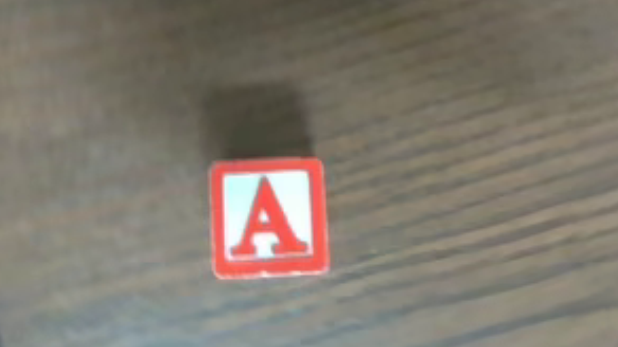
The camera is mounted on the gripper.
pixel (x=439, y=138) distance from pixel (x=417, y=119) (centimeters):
0.9
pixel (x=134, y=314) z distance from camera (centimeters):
20.9
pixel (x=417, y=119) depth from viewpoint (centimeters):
21.5
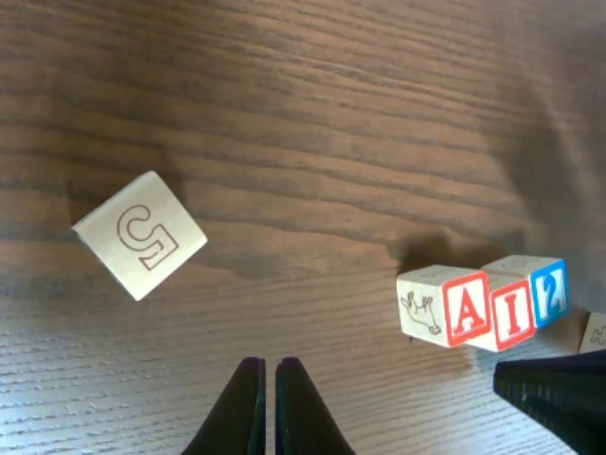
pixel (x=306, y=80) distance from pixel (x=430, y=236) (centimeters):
10.3
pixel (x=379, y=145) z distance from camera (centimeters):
22.2
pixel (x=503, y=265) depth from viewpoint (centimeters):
25.4
